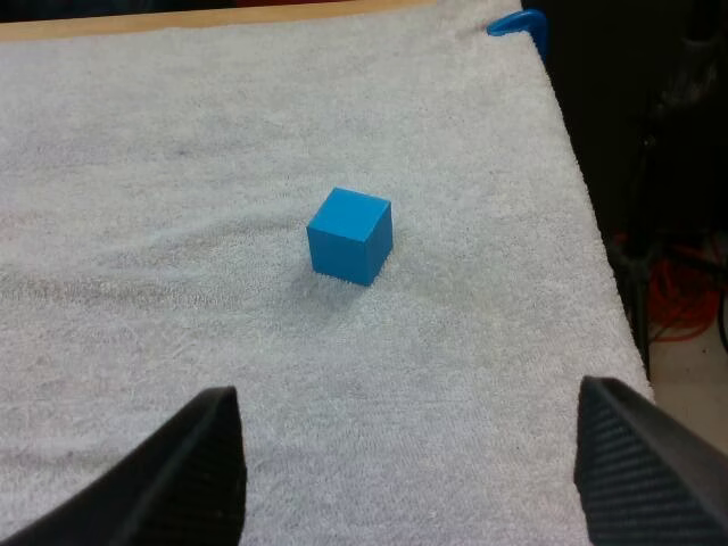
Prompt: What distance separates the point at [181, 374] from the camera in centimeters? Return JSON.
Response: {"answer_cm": 39.7}

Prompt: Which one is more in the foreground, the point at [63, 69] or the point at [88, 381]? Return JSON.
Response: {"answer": "point at [88, 381]"}

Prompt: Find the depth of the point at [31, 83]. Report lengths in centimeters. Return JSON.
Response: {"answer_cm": 61.8}

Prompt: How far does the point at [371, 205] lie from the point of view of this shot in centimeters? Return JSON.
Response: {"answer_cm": 43.1}

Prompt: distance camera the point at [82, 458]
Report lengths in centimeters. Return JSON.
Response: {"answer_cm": 36.3}

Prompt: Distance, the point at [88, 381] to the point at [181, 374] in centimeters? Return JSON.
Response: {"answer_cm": 5.3}

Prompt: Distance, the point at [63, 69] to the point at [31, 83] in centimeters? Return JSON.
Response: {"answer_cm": 3.1}

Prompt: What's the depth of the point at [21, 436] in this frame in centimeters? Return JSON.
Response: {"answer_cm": 37.4}

